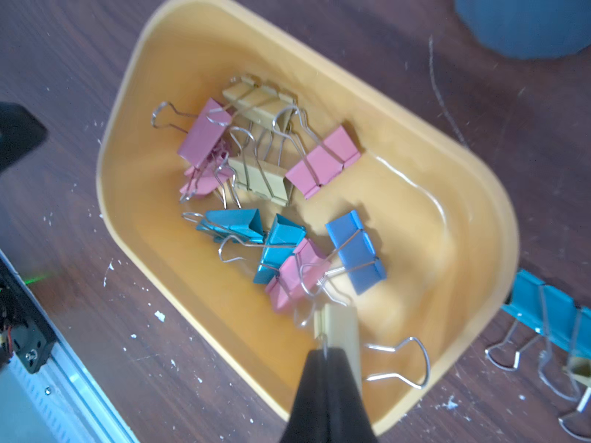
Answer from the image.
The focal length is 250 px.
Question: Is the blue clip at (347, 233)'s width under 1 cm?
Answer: no

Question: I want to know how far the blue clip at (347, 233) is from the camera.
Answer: 18.3 cm

